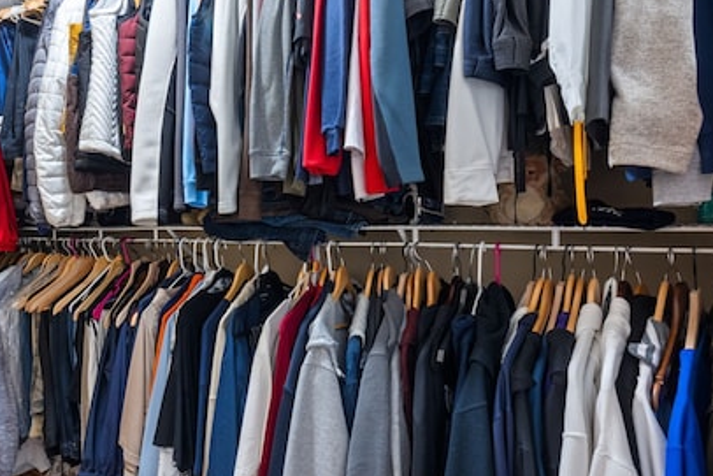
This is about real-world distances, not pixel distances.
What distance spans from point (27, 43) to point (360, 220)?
62.1 inches

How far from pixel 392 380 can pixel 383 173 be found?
46cm

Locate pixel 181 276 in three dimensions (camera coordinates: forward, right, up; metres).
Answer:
(1.78, -0.61, -0.13)

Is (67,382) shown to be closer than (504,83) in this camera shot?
No

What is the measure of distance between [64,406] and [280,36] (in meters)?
1.56

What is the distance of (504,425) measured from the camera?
1079 mm

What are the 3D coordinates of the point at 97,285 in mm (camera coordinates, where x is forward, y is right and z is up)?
(1960, -1021, -187)

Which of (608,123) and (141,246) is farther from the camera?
(141,246)

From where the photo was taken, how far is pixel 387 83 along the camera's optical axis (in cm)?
103

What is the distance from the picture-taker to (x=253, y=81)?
1194 millimetres

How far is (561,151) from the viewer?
1.04m

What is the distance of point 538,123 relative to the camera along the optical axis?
108cm

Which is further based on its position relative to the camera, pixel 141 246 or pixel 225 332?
pixel 141 246

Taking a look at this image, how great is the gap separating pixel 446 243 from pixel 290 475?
29.4 inches

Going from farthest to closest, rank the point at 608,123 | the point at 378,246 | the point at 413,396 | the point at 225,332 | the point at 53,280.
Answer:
the point at 53,280
the point at 378,246
the point at 225,332
the point at 413,396
the point at 608,123

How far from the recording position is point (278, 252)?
6.57 ft

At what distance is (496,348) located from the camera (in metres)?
1.18

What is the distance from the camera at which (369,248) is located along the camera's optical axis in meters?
1.77

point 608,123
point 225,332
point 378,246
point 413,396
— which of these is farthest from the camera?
point 378,246

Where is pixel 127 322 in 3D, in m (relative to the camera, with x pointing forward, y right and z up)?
(1.66, -0.76, -0.28)

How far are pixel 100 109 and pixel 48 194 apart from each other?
1.48ft

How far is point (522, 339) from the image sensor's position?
1142 mm

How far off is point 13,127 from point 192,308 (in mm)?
1075
